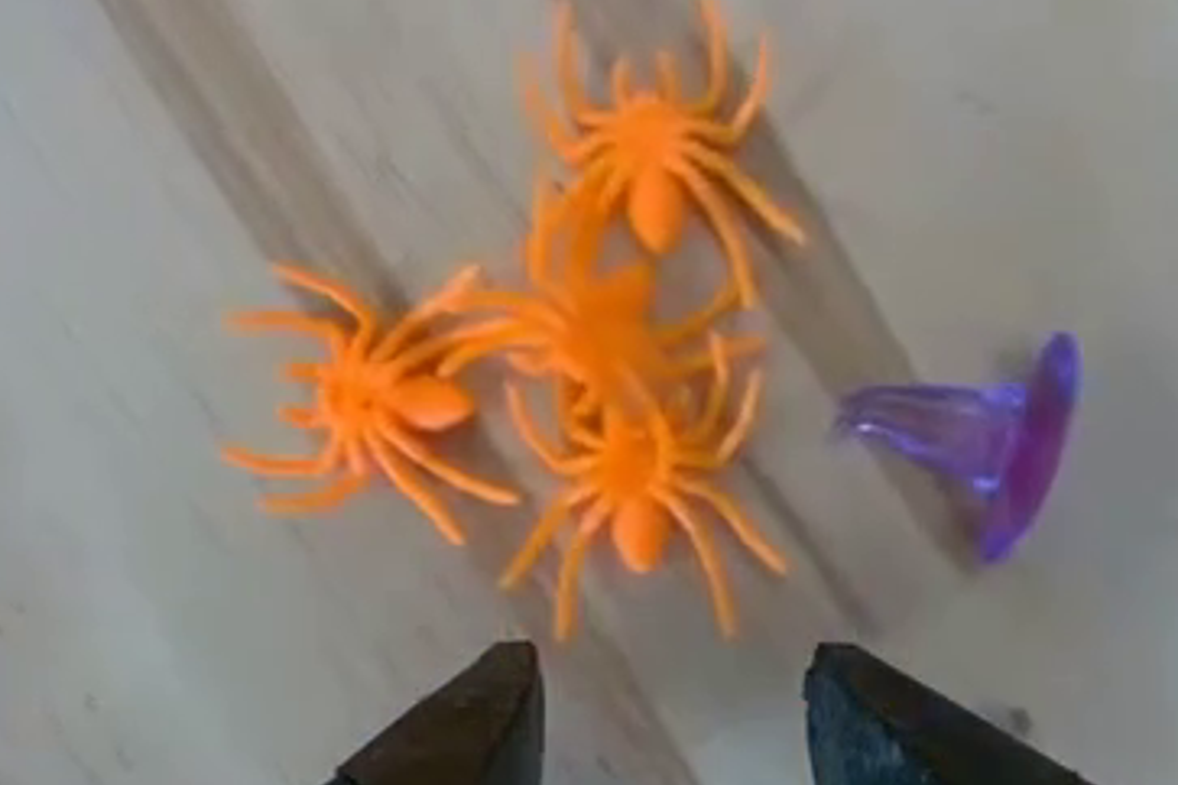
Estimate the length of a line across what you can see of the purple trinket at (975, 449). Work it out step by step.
Real size: about 1.9 cm
Endpoints: (958, 384), (1005, 556)
Size in the image = sqrt((1005 - 958)^2 + (556 - 384)^2) = 178 px
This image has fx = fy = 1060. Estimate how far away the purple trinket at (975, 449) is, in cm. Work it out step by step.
Depth = focal length * real size / size in the image = 1060 * 1.9 / 178 = 11.3 cm
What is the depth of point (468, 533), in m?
0.118
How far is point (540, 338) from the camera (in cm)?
11.2
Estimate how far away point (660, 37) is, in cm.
11.3
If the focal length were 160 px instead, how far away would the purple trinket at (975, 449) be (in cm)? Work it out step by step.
Depth = focal length * real size / size in the image = 160 * 1.9 / 178 = 1.7 cm
